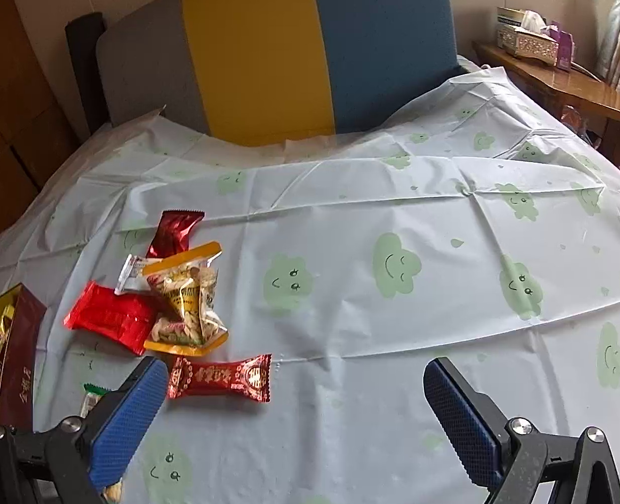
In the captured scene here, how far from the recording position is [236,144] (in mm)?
887

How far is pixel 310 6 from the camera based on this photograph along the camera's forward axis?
62.9cm

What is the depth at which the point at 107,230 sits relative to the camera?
14.44 inches

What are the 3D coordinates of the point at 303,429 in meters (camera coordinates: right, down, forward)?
(-0.004, 0.122, 0.189)

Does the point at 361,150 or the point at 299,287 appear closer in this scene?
the point at 299,287

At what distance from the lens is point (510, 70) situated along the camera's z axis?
65.1 centimetres

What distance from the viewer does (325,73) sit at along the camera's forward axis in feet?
2.442

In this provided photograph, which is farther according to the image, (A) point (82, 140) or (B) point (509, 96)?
(A) point (82, 140)

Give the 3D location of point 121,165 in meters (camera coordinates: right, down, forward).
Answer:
(-0.370, -0.176, 0.516)

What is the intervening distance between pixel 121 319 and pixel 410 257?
279 mm

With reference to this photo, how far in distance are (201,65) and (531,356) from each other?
0.966 meters

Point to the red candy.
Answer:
(221, 376)

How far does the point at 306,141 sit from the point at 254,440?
0.756 metres

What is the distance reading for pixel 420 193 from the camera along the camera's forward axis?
32.7 centimetres

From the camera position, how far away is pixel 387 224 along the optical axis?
0.997 ft

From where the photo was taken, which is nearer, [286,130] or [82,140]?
[286,130]

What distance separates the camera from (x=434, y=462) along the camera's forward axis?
0.158 meters

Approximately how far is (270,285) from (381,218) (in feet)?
0.427
